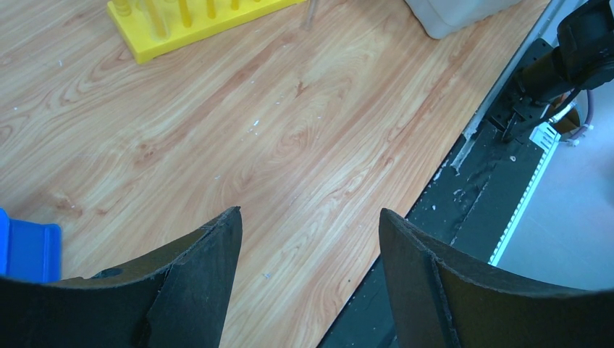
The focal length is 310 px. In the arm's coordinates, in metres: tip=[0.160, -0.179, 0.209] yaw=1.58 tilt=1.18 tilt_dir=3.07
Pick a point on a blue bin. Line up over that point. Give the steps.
Blue bin: pixel (30, 249)
Where the gripper would land: (273, 243)
Error right in the picture ≈ -0.202 m
Error up in the picture ≈ -0.015 m
Picture right, in the arm's axes = (cos(yaw), sin(yaw)) = (cos(1.58), sin(1.58)) = (-0.009, 1.000)
Picture up, in the arm's axes = (-sin(yaw), cos(yaw)) = (-1.000, -0.009)
Move = error right × picture right + error up × picture up = -0.202 × (-0.009, 1.000) + (-0.015) × (-1.000, -0.009) = (0.017, -0.202) m
New position = tip + move = (0.160, -0.179) + (0.017, -0.202) = (0.177, -0.381) m
Length of the move = √(0.017² + (-0.202)²) = 0.203 m
Lined up before moving (within 0.02 m)? 0.203 ≥ 0.02, so no
